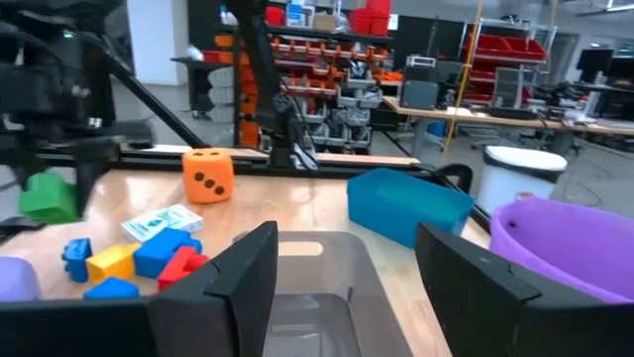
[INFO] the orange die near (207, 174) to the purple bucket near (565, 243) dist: 50.7 centimetres
